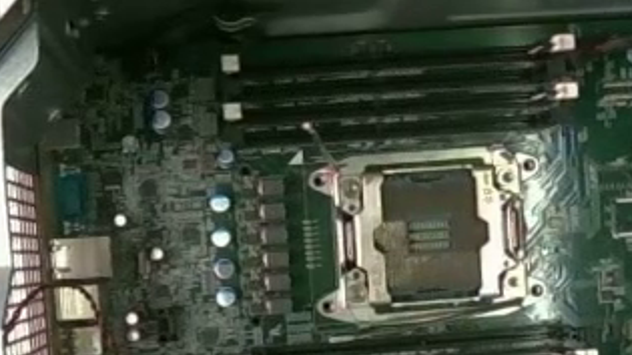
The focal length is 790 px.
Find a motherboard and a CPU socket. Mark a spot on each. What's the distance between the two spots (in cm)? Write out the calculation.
Motherboard: pixel (418, 271), depth: about 34.8 cm
CPU socket: pixel (432, 231), depth: about 34.8 cm
Difference in the image plane: about 1.9 cm
Depth difference = 34.8 - 34.8 = 0.0 cm
Total distance = sqrt(difference in the image plane^2 + depth difference^2) = sqrt(1.9^2 + 0.0^2) = 1.9 cm
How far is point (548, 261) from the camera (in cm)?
35.2
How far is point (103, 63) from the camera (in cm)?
34.6
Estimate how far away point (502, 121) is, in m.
0.35
